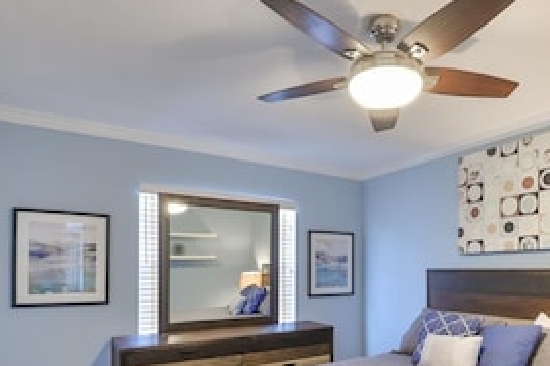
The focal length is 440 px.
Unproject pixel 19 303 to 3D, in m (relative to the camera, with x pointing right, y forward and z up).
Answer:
(-1.67, 3.21, -0.87)

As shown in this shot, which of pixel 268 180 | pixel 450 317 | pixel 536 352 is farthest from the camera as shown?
pixel 268 180

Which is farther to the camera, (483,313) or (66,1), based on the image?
(483,313)

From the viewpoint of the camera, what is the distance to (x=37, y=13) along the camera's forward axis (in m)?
2.27

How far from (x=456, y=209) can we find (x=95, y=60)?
2.74 m

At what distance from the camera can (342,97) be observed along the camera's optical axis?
2.89 meters

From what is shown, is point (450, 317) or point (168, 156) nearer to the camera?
point (450, 317)

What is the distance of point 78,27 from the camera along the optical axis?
2361 mm

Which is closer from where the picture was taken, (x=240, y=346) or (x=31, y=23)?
(x=31, y=23)

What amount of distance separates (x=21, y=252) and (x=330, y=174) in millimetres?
2702

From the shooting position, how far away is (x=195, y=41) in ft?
7.81

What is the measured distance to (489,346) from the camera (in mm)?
2298

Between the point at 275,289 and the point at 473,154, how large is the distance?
2129 millimetres

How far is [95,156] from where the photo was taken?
3632mm

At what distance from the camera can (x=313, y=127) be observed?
3.48 metres

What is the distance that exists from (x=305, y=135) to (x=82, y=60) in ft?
5.31

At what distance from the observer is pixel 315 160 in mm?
4385

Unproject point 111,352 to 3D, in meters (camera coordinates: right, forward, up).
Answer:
(-1.17, 3.34, -1.31)

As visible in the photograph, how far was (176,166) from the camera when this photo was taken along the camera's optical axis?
3.88 metres

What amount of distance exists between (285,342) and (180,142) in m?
1.83

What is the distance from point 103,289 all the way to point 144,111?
133 centimetres

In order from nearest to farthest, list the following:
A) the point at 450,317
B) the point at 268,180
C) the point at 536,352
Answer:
the point at 536,352 < the point at 450,317 < the point at 268,180

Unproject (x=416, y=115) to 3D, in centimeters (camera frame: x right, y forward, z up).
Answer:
(104, 314, 44)
